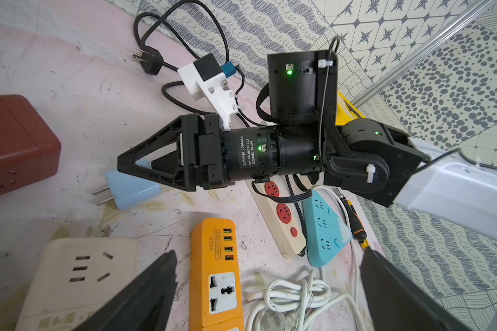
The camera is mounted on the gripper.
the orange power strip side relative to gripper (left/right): left
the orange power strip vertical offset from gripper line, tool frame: down: 12.7 cm
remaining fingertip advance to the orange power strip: 8.2 cm
